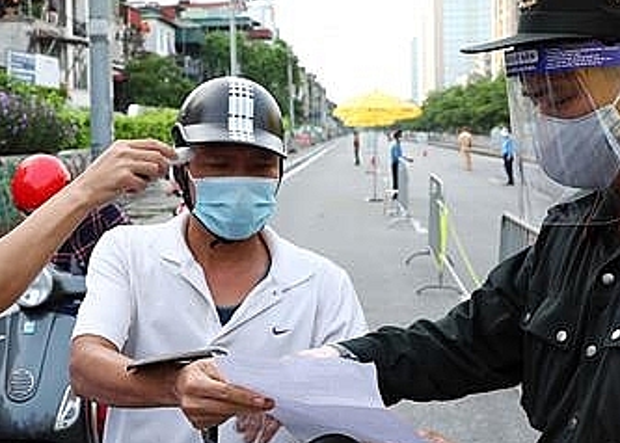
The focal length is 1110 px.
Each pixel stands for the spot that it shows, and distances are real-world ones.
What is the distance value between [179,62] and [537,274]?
1914 centimetres

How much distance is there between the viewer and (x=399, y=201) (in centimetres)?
2232

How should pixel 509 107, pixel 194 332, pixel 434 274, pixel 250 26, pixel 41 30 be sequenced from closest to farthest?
pixel 509 107 → pixel 194 332 → pixel 250 26 → pixel 434 274 → pixel 41 30

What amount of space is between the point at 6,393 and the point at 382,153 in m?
56.6

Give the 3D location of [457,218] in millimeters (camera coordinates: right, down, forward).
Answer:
(2813, -51, 21393)

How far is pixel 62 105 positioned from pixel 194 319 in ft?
72.4

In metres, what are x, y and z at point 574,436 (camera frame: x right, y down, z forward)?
(0.39, 0.32, 1.65)

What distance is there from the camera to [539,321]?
1.82 meters

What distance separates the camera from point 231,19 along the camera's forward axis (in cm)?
989

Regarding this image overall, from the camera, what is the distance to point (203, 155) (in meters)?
2.41

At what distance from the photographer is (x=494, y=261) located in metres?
14.2

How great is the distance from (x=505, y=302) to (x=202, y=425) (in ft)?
2.04

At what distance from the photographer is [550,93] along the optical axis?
1.73 metres

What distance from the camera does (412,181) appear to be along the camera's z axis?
35756mm

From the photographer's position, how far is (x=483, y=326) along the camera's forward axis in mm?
2051

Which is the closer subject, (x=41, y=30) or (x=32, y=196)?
(x=32, y=196)

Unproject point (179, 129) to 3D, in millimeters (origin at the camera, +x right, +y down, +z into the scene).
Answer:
(-276, -195, 2358)

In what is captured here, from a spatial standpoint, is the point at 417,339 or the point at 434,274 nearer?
the point at 417,339

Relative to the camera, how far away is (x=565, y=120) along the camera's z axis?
5.68 ft

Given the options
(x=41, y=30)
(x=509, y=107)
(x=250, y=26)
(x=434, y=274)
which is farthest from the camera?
(x=41, y=30)

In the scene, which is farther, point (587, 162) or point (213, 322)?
point (213, 322)

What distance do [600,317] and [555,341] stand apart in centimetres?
10

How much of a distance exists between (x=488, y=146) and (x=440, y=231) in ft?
210
